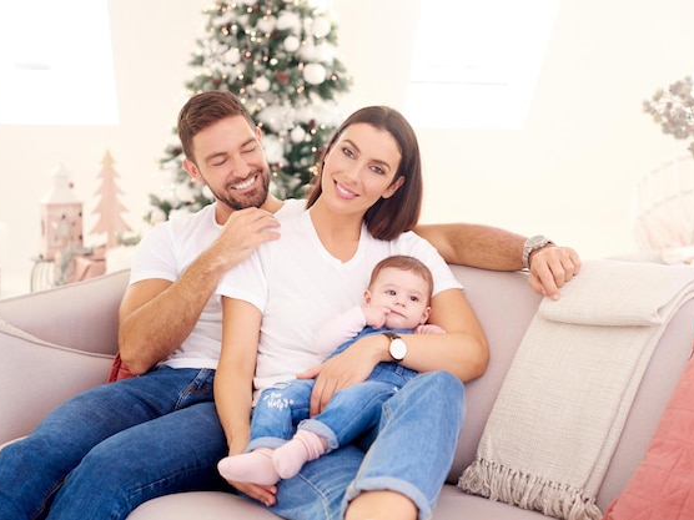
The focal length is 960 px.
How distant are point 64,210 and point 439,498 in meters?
4.03

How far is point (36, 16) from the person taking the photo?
666 cm

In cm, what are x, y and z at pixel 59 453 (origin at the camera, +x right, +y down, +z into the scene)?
(-58, 39, 195)

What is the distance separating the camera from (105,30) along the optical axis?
6536mm

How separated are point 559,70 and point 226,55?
3225mm

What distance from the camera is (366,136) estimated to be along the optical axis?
2244mm

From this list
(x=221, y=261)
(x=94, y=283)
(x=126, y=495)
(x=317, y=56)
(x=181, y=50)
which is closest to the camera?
(x=126, y=495)

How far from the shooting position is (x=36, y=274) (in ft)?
18.5

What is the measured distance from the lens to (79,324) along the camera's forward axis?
2.54m

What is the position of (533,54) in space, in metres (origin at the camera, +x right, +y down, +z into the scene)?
(1.35, -1.49, 6.96)

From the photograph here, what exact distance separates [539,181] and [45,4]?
3.79m

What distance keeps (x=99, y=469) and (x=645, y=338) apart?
1112 millimetres

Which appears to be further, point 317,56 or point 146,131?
point 146,131

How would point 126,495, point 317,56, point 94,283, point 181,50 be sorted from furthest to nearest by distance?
1. point 181,50
2. point 317,56
3. point 94,283
4. point 126,495

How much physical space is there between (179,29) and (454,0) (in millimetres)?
1966

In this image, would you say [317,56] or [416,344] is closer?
[416,344]

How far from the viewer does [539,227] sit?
7.32m

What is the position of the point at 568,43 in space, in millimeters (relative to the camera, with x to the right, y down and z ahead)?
(1566, -1535, 6804)

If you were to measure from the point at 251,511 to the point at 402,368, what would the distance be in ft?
1.52

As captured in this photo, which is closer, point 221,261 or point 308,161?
point 221,261

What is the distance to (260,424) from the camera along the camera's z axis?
189cm

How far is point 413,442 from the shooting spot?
1.66m

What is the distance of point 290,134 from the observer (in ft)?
15.1
